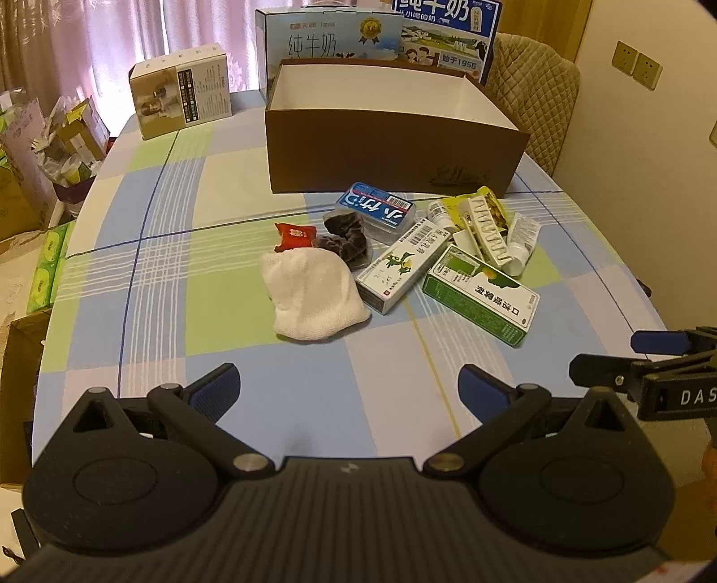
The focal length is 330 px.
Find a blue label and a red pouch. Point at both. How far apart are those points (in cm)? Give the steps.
Blue label: at (389, 209), depth ≈ 37.0 cm
Red pouch: at (295, 235), depth ≈ 34.3 cm
Gap across the image ≈ 10.7 cm
Depth gap = 37.0 - 34.3 = 2.7 cm
Total distance = √(gap across the image² + depth gap²) = √(10.7² + 2.7²) = 11.0 cm
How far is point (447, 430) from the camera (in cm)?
25.2
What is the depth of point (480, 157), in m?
0.396
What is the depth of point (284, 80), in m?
0.500
